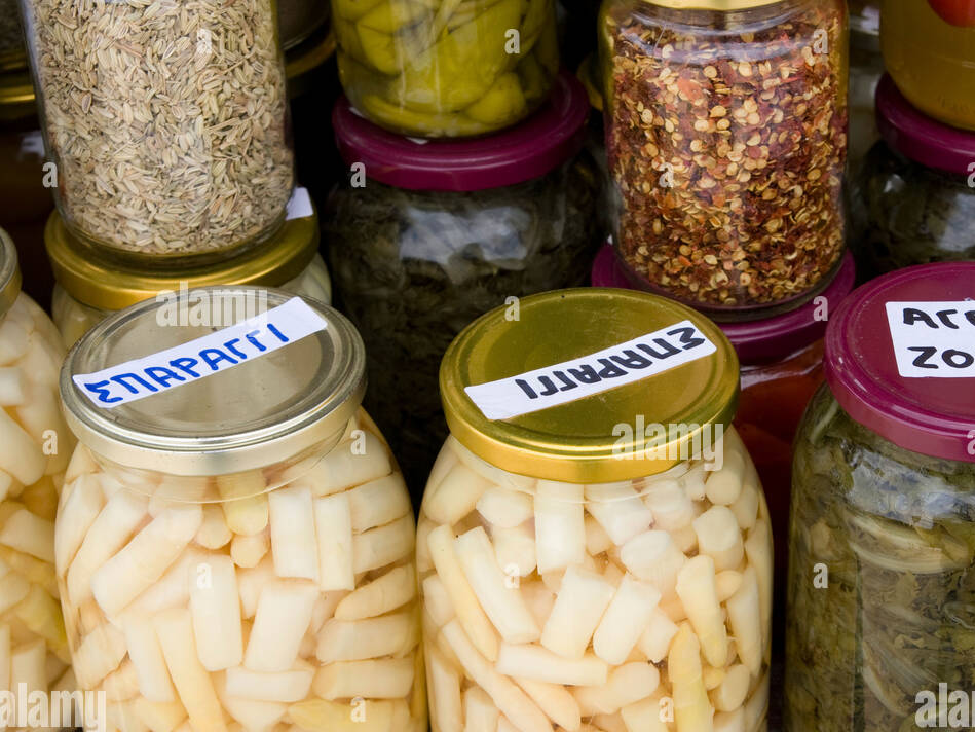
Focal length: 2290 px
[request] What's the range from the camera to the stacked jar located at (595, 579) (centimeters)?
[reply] Depth: 64.0 centimeters.
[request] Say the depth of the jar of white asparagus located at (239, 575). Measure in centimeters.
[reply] About 64.9 centimeters from the camera.
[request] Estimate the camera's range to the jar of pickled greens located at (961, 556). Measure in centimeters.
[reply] It's 62.9 centimeters away.
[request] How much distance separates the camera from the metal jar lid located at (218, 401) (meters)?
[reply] Maybe 0.645 meters.
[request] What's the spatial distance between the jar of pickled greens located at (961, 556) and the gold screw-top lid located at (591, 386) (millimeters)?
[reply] It's about 115 millimeters.
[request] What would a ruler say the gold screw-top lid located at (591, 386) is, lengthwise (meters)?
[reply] Around 0.084 meters long.
